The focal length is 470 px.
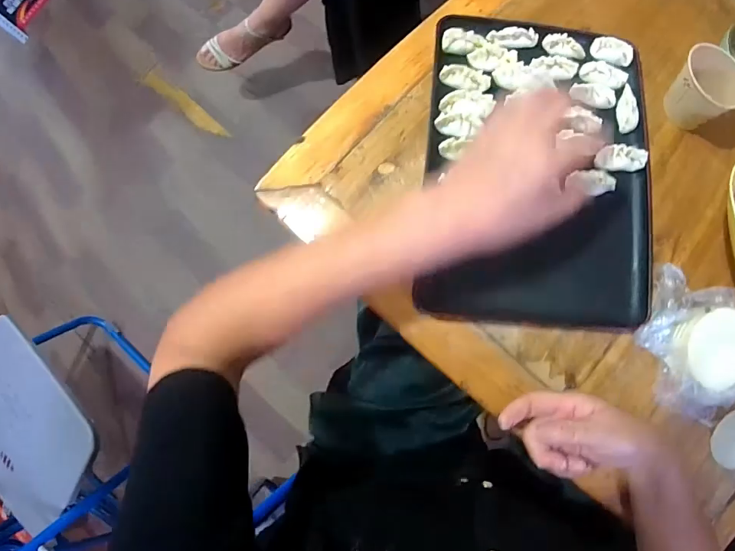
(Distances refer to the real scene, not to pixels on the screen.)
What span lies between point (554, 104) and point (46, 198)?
4.528 feet

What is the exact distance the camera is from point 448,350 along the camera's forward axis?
42.8cm

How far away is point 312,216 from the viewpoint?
450 millimetres

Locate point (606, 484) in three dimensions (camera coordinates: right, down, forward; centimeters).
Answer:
(23.3, 21.2, 39.2)

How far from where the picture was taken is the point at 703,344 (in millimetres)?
354

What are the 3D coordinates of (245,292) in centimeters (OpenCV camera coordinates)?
(-8.9, 1.3, 33.3)

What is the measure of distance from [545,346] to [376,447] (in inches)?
8.33

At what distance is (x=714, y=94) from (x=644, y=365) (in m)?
0.301

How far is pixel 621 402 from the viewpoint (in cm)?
40.0

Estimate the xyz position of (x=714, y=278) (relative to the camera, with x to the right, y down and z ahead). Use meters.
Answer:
(0.362, 0.006, 0.396)

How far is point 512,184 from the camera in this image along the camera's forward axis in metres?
0.302

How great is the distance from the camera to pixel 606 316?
1.360 feet

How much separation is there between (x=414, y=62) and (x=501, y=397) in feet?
1.154

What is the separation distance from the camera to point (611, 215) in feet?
1.355

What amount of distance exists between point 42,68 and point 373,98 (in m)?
1.519

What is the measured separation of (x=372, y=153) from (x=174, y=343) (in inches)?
10.18

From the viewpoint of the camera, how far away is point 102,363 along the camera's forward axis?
1.149 metres

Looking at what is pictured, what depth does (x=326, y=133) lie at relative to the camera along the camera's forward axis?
465mm
